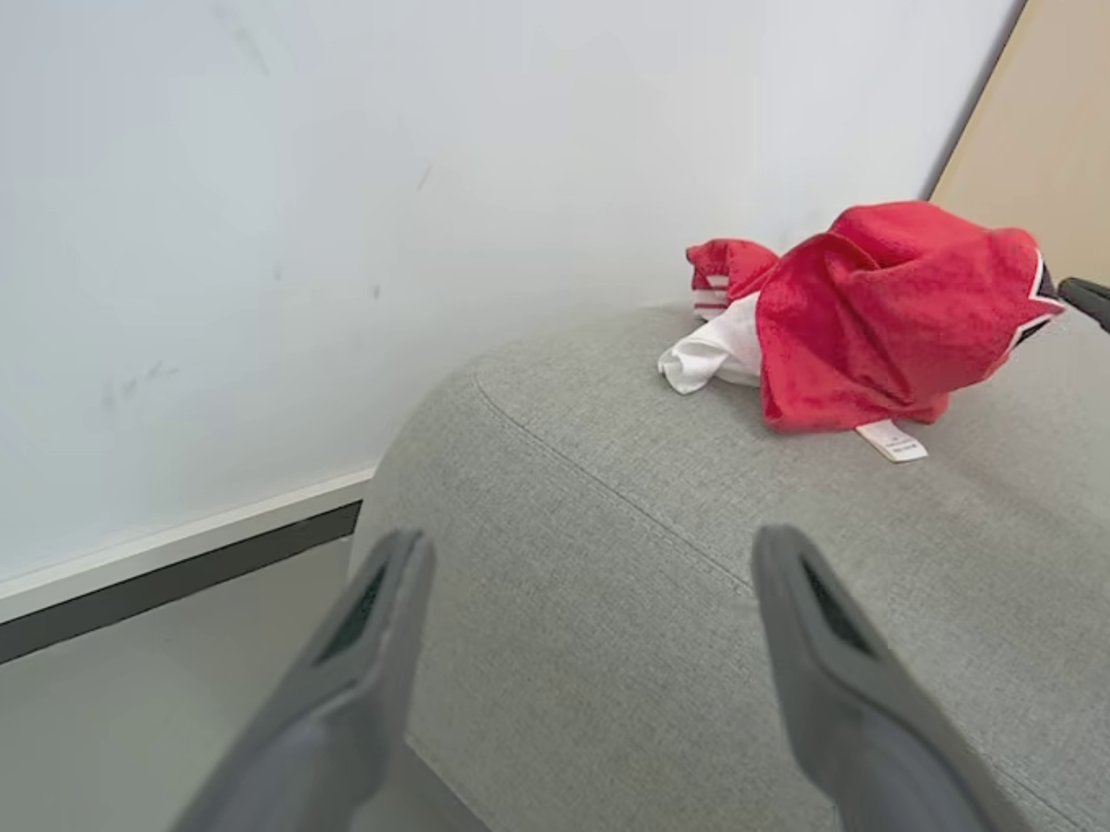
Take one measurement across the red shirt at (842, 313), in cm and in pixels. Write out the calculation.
Real size ~ 20.1 cm
Edges: (691, 274), (1008, 357)
Size in pixels = sqrt((1008 - 691)**2 + (357 - 274)**2) = 328 px
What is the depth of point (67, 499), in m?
0.56
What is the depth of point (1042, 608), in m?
0.35
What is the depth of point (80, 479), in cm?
55.7
